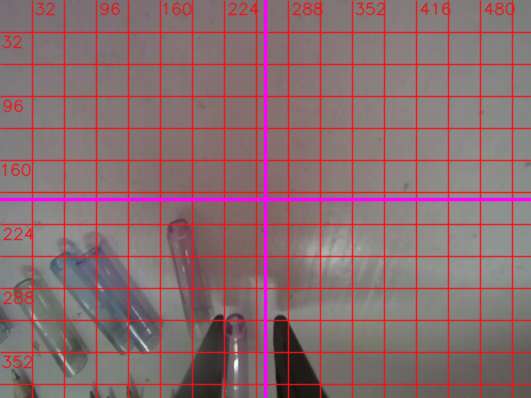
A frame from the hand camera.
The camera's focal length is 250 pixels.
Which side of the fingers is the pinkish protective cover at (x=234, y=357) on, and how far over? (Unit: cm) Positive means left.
0.6
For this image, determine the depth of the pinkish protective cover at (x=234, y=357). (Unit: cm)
10.7
